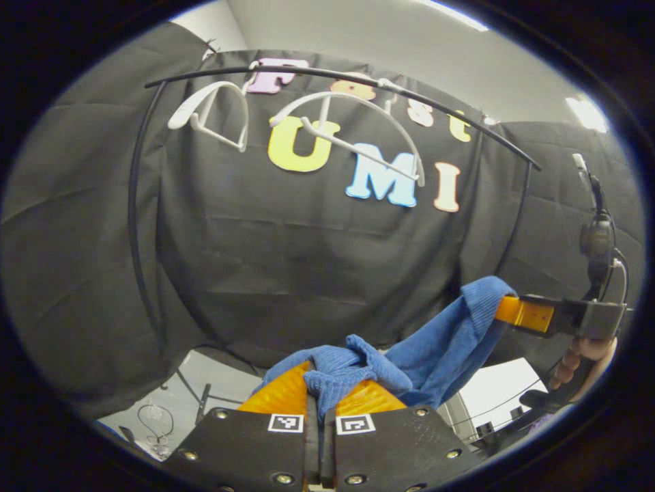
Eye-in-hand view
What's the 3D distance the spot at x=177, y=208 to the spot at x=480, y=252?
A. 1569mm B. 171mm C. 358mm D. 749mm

A.

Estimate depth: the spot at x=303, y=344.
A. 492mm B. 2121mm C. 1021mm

C.

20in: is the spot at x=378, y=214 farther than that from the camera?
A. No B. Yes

B.

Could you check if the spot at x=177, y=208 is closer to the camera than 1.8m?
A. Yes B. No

A.

